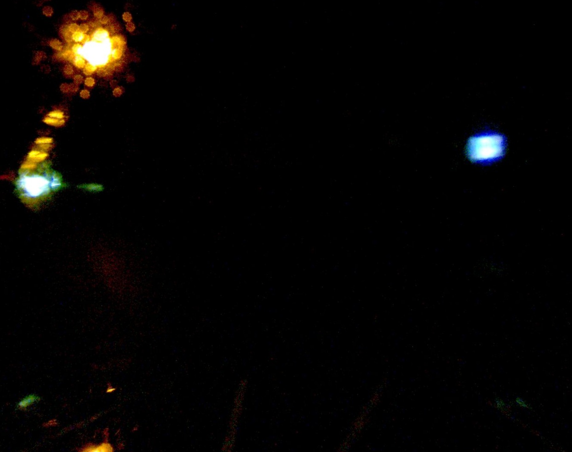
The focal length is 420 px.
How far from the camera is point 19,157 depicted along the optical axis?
61.2 meters

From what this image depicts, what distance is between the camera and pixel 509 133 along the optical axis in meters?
11.5

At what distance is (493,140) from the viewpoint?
41.0ft

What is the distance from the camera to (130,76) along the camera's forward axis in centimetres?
4573

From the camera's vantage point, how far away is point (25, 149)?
62257 millimetres

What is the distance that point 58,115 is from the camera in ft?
144

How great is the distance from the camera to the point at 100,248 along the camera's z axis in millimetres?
9331

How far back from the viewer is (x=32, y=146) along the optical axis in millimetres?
67842
